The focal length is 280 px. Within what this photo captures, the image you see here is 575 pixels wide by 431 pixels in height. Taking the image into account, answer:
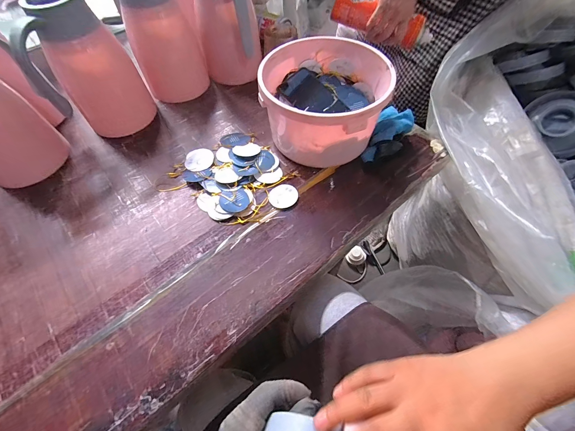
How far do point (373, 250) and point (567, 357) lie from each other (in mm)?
988

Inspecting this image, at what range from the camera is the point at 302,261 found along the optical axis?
0.427 m

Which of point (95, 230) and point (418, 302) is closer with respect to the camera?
point (95, 230)

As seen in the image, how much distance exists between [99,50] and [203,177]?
0.289m

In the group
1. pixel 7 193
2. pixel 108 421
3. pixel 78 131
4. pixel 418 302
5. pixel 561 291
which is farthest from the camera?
pixel 418 302

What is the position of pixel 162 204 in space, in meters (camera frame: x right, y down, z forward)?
(-0.222, -0.019, 0.493)

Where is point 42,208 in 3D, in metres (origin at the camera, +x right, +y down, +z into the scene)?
(-0.440, -0.013, 0.497)

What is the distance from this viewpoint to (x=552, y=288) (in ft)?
1.372

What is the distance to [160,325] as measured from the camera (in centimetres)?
38.4

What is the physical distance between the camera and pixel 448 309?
0.656m

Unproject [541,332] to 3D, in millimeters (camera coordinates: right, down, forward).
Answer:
(215, 99, 234)

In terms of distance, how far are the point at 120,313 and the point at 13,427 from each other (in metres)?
0.157

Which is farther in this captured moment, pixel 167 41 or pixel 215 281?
pixel 167 41

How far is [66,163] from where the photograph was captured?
553 mm

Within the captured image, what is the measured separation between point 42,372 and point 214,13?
26.54 inches

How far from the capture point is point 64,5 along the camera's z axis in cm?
43.5

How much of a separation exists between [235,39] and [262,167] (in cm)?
30.6

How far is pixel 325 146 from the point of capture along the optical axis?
18.21 inches

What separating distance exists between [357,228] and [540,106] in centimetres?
54.2

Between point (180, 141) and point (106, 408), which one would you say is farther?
point (180, 141)

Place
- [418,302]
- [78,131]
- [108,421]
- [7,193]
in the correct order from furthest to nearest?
[418,302] → [78,131] → [7,193] → [108,421]

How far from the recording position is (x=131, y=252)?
44.3 cm

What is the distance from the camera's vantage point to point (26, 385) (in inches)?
13.78
